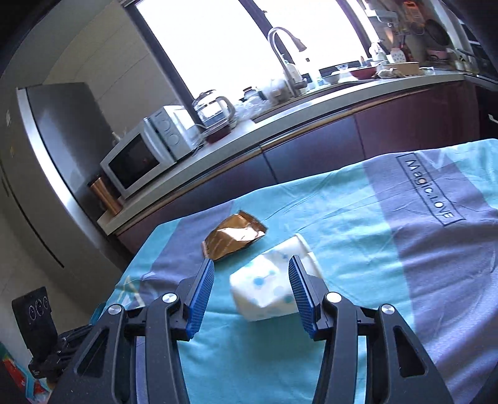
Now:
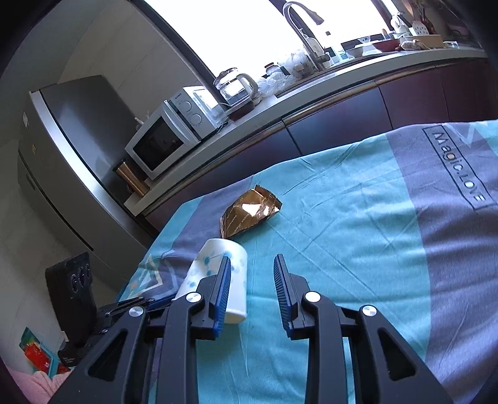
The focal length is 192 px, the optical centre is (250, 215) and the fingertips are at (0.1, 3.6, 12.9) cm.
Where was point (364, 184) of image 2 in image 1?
[344, 209]
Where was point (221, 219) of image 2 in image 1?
[204, 243]
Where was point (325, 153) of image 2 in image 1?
[304, 180]
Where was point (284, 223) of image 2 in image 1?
[268, 247]
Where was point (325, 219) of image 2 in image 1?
[309, 242]
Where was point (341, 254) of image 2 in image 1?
[327, 272]
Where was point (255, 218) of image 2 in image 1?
[241, 242]
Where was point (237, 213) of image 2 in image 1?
[221, 237]
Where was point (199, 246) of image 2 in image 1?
[181, 268]
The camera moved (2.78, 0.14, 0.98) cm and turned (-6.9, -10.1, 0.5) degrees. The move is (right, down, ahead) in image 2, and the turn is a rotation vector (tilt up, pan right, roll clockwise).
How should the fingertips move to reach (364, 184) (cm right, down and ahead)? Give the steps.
Same point in image 1: (344, 209)
Lens distortion: too large to triangulate
Depth by eye ≈ 19.6 cm
Right of the camera ≈ 13.6 cm
Down from the camera ≈ -3.7 cm
From the fingertips = (right, down, depth) − fingertips = (13.6, -3.7, 19.6) − (0.1, 3.6, 12.9) = (13.5, -7.3, 6.7) cm
Would closing now pinch that exact spot? no
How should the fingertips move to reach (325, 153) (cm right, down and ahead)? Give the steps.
Same point in image 1: (304, 180)
Lens distortion: too large to triangulate
Depth by eye ≈ 27.7 cm
Right of the camera ≈ 11.8 cm
Down from the camera ≈ -9.9 cm
From the fingertips = (right, down, depth) − fingertips = (11.8, -9.9, 27.7) − (0.1, 3.6, 12.9) = (11.7, -13.5, 14.8) cm
Would closing now pinch that exact spot? no
